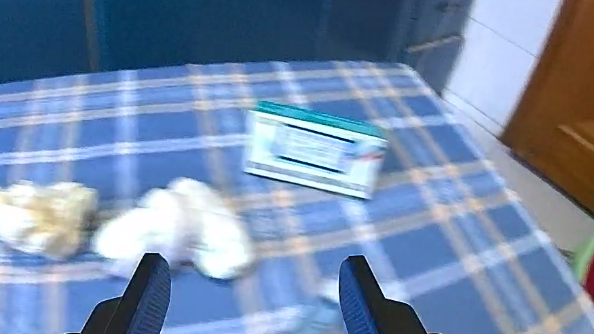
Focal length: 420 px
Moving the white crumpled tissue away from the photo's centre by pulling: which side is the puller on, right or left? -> Left.
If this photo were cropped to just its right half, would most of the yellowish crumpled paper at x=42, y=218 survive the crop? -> No.
